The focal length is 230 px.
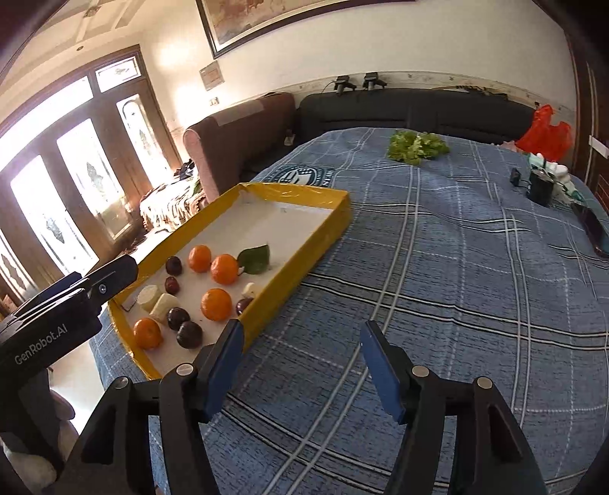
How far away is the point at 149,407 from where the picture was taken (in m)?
0.057

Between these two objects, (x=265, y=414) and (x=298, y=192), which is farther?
(x=298, y=192)

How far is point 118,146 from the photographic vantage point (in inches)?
77.63

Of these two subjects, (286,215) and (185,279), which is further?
(286,215)

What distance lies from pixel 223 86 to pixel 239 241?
238.9 centimetres

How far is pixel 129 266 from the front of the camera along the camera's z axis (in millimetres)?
116

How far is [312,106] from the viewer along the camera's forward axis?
137.9 cm

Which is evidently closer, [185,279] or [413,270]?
[413,270]

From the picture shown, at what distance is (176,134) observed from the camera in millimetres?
2571

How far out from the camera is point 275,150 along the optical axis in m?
1.452

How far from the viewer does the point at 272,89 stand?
1.627 meters

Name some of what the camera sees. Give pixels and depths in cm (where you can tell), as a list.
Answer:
- phone [595, 229]
- dark cup [540, 187]
- red bag [544, 129]
- yellow-rimmed tray [297, 192]: 35.2 cm

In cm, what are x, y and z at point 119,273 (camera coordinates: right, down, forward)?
(-10.6, 0.6, 10.6)

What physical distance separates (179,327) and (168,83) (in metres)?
3.320

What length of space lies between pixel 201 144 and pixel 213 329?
4.106ft

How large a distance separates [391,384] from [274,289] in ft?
0.501

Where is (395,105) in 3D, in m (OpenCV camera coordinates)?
(0.582, -0.969, 1.111)

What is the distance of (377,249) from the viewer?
267 mm
